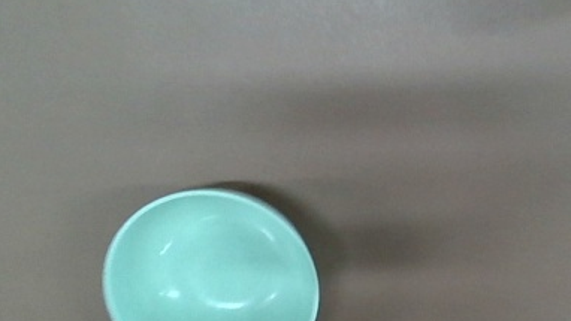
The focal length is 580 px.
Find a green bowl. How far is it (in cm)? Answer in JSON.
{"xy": [211, 281], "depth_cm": 41.3}
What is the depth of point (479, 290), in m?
0.422
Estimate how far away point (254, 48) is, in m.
0.367
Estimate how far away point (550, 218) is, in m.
0.404
